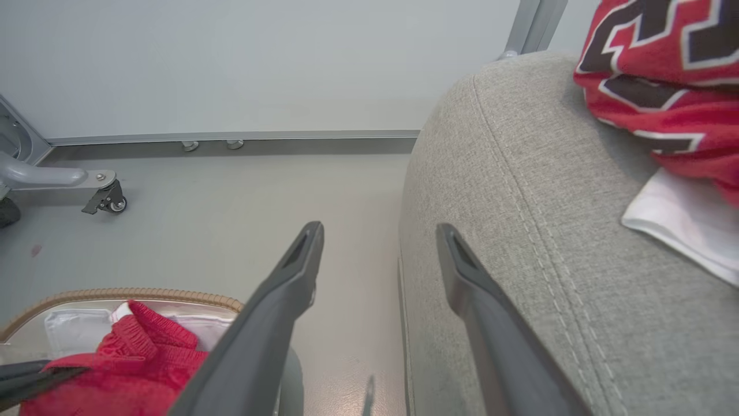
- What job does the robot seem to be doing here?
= It seems to be tidying up clothes, probably moving them between the seat and the basket.
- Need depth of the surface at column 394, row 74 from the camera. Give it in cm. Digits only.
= 50.6
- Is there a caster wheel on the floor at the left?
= Yes, there is.
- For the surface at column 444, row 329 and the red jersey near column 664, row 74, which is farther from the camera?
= surface at column 444, row 329
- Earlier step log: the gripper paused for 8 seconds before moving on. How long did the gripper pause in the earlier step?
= 8 seconds
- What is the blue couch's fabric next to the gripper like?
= The couch-like piece isn't blue; it is covered in a grey woven fabric with a stitched seam.
